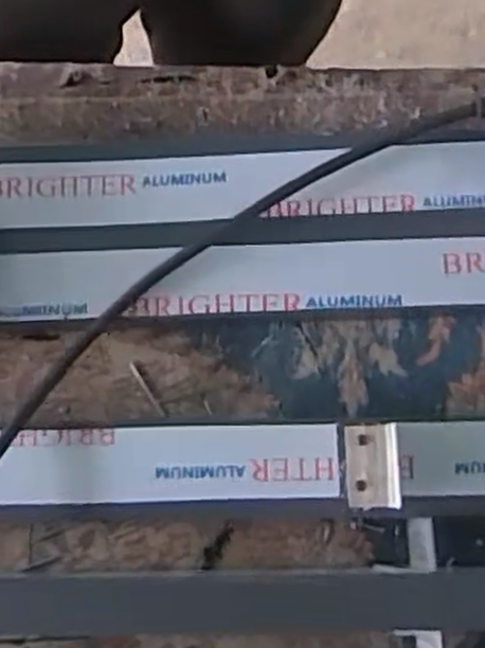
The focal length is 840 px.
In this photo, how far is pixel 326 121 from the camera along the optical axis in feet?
1.615

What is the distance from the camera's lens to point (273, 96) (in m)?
0.495

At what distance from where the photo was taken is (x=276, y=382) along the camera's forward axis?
1.533ft

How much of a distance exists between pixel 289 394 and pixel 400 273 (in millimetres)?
89

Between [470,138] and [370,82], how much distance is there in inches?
2.98

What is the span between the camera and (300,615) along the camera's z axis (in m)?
0.593

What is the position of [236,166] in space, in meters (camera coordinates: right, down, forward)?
(-0.003, -0.087, 0.463)

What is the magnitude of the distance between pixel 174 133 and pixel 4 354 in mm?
160

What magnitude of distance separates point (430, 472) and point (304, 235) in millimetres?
139

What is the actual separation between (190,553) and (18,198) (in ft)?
0.697

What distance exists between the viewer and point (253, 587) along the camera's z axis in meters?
0.612

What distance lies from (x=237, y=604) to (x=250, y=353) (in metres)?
0.231

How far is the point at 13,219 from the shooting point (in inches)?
17.73

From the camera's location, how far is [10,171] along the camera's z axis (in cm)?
45.1

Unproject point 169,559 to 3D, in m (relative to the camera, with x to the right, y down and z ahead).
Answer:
(-0.039, 0.125, 0.449)

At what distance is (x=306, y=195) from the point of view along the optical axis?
45.9cm

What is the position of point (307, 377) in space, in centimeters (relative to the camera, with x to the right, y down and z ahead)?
(3.6, 2.9, 47.0)

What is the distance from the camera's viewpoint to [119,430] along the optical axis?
43.2 centimetres
